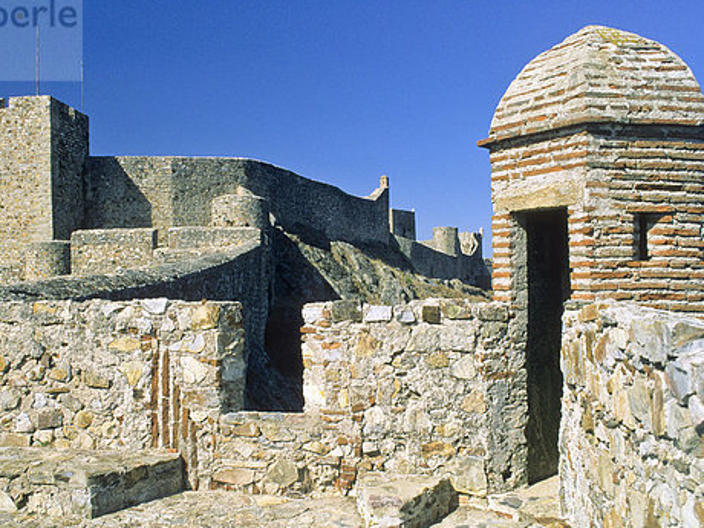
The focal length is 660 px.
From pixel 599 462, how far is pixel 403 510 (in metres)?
1.51

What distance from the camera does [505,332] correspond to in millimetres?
5103

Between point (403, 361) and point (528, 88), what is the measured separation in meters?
2.73

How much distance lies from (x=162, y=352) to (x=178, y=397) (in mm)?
371

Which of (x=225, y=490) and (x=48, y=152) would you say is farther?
(x=48, y=152)

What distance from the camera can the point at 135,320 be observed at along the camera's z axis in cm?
513

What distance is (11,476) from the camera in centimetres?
462

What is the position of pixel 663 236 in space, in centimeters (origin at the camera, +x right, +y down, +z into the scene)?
(254, -22, 559)

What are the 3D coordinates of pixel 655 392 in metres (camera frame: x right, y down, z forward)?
(1.12, 0.48, 2.52)

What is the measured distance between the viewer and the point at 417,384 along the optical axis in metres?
5.00

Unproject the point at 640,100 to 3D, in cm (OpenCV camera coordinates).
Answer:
(234, -133, 555)

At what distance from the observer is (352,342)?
5064 millimetres

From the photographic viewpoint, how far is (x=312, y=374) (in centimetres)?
514

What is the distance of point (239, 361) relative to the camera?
5.25 metres

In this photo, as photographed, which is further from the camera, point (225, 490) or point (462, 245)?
point (462, 245)

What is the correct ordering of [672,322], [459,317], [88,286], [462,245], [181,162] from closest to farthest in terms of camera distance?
[672,322] → [459,317] → [88,286] → [181,162] → [462,245]

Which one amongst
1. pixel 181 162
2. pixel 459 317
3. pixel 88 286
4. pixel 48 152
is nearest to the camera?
pixel 459 317

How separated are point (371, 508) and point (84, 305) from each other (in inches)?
108

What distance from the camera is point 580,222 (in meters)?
5.46

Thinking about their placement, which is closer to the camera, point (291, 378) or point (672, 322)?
point (672, 322)

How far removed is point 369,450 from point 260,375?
376 inches

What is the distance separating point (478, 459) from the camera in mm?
4965

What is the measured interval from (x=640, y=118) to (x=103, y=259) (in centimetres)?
1518
